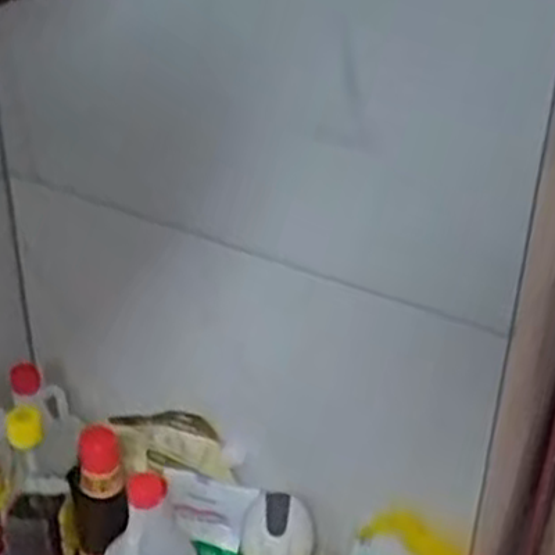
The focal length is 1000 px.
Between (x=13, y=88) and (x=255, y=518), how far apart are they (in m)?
0.49

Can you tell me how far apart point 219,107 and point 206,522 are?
0.44 metres

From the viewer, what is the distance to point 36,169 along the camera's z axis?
1058 mm

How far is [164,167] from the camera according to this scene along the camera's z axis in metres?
1.00

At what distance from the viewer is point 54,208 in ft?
3.51

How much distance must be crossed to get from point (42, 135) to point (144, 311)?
21.5 centimetres

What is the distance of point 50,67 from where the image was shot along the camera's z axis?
0.96 metres

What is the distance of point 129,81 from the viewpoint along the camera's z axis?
925mm

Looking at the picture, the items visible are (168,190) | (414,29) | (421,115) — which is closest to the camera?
(414,29)

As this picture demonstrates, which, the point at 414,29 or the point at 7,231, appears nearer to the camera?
the point at 414,29

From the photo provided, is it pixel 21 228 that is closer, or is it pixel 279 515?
pixel 279 515

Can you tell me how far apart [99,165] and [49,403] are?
0.934 feet

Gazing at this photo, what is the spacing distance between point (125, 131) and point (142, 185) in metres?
0.07

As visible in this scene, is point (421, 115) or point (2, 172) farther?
point (2, 172)

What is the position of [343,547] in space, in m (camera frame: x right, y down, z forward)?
(0.068, 0.280, 1.033)

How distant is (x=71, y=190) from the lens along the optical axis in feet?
3.49

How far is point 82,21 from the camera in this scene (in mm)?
902

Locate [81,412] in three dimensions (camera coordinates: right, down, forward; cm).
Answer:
(-23.4, 16.1, 117.8)

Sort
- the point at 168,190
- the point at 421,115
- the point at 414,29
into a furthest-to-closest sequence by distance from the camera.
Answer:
1. the point at 168,190
2. the point at 421,115
3. the point at 414,29

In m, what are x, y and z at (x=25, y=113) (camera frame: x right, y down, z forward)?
(-0.256, -0.167, 1.017)

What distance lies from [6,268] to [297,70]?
483mm

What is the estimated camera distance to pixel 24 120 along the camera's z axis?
3.348ft

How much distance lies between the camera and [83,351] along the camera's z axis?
1.14 metres
